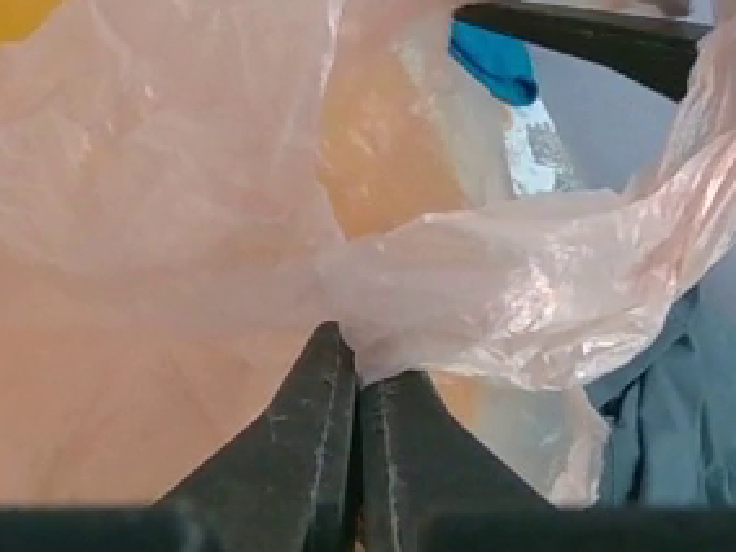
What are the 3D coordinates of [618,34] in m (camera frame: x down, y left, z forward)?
(-0.051, -0.053, 0.232)

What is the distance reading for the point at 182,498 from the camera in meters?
0.089

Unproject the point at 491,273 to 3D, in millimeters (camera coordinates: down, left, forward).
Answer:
(-1, -14, 131)

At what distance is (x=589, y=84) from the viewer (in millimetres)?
951

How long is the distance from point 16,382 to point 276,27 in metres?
0.077

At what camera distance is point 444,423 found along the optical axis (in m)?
0.106

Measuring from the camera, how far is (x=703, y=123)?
6.01 inches

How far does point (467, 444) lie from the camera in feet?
0.330

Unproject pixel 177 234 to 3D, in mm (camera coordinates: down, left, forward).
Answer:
(-7, 30, 175)

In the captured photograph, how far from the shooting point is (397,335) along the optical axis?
131mm

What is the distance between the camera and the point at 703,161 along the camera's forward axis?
147 mm

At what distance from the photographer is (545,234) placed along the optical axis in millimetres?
135

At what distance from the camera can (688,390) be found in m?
0.783
